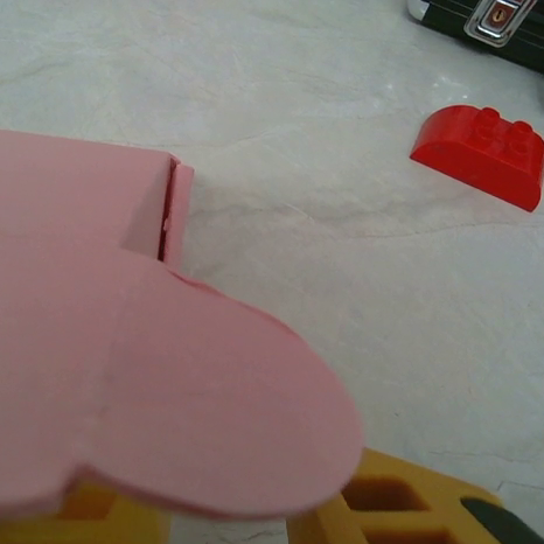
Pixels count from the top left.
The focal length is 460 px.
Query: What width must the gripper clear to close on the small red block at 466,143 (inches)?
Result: 1.4 in
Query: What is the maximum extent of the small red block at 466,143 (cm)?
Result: 5.9 cm
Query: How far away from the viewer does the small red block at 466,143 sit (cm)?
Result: 21.2 cm
